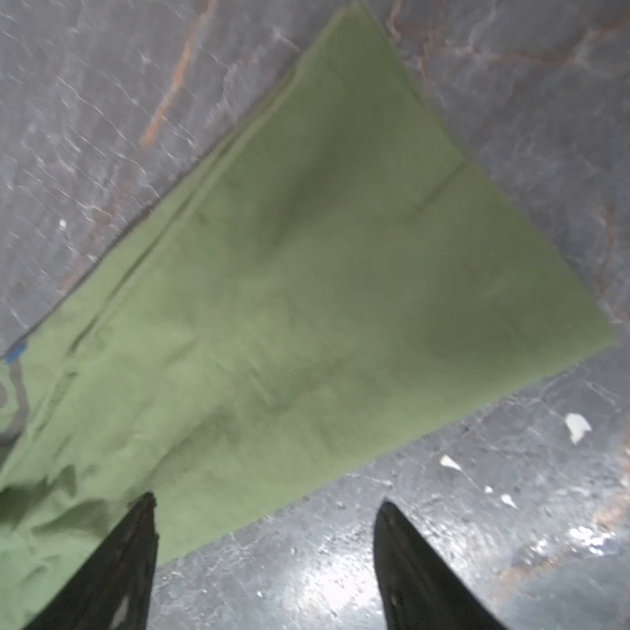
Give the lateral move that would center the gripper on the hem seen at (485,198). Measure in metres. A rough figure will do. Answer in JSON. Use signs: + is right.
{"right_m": 0.08}

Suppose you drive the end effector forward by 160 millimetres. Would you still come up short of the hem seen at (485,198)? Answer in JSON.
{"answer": false}

